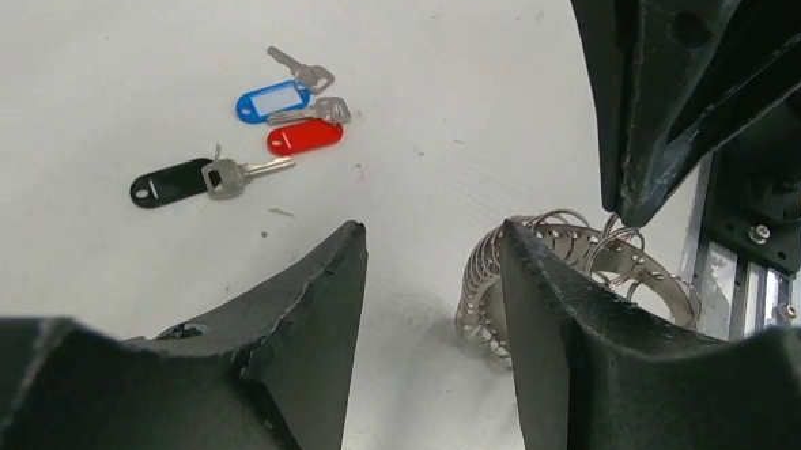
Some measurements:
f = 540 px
Relative to the end effector, the black tag @ (161, 188) falls on the left.
In this image, the red tag @ (306, 135) sits on the gripper's left.
To bring the tool in line with the blue-tagged key @ (291, 94), nudge it left.
